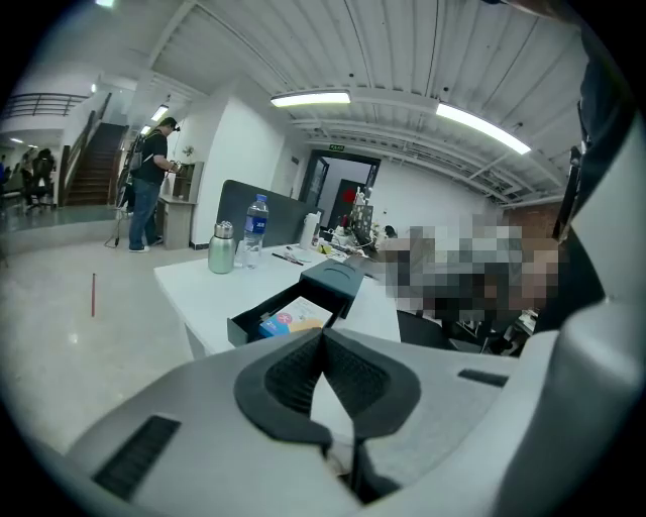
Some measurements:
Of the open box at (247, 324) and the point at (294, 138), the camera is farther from the point at (294, 138).
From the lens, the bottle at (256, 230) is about forty-one centimetres away.
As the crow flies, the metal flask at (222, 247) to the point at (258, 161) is two hundred eighty centimetres.
